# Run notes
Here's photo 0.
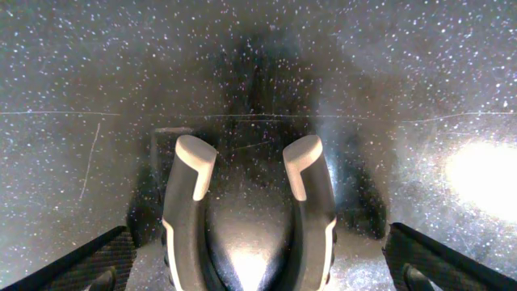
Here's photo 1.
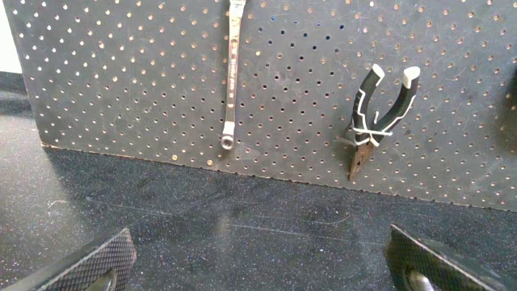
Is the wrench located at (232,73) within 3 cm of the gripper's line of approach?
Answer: No
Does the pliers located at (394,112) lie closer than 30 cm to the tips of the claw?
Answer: Yes
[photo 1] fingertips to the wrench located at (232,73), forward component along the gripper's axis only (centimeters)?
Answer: Approx. 24.8 cm.
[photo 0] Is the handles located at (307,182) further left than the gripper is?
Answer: No
